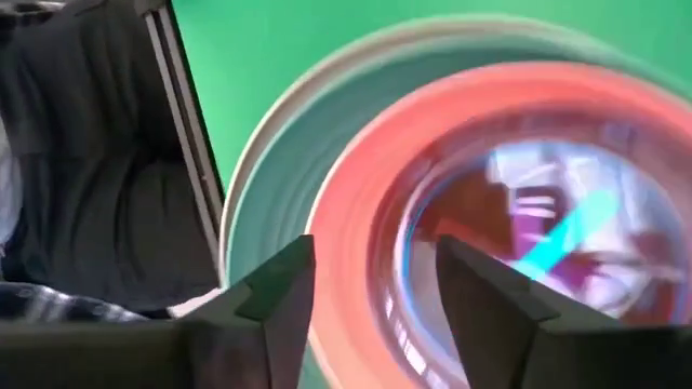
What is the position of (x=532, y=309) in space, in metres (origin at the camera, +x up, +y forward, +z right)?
(-0.020, 0.062, 0.033)

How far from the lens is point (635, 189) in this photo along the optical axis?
148 mm

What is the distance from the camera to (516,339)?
0.066m

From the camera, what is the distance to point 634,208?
14.8 cm

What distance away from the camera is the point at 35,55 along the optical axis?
1.418ft

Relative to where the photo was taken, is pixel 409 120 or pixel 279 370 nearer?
pixel 279 370

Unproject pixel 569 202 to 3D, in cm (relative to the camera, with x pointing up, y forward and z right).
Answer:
(-0.3, 15.5, 9.9)

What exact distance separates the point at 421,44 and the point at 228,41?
0.404 feet

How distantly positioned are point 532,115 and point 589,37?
0.183ft

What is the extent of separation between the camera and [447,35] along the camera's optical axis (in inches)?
6.64

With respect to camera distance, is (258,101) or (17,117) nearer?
(258,101)

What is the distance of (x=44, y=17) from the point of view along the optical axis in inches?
18.02

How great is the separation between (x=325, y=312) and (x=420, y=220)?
66 mm

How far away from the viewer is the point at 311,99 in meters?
0.191

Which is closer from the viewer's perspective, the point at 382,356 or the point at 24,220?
the point at 382,356

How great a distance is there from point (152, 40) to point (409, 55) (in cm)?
17.8

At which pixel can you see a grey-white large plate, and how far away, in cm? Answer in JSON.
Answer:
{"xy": [254, 205], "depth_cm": 20.1}

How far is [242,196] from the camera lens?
199 mm
